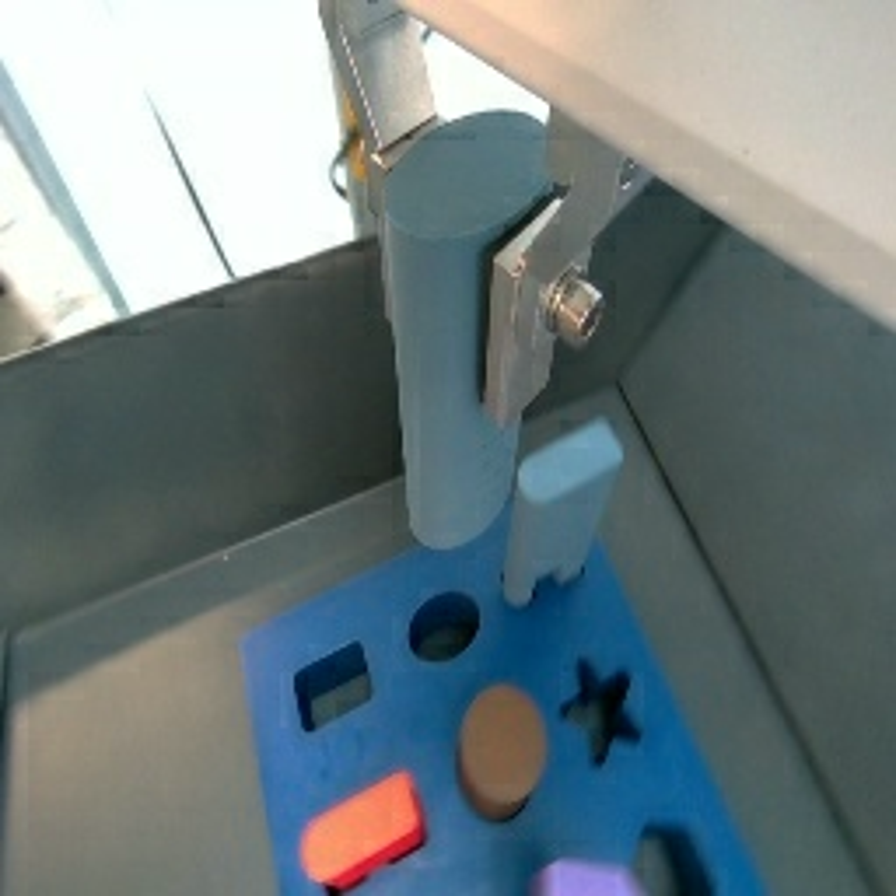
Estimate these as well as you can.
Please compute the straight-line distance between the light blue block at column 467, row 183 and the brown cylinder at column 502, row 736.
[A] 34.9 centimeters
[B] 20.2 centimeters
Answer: [B] 20.2 centimeters
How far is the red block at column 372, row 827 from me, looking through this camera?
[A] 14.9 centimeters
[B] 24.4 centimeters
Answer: [B] 24.4 centimeters
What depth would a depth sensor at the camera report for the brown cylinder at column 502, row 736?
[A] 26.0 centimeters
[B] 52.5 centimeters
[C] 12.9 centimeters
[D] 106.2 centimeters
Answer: [A] 26.0 centimeters
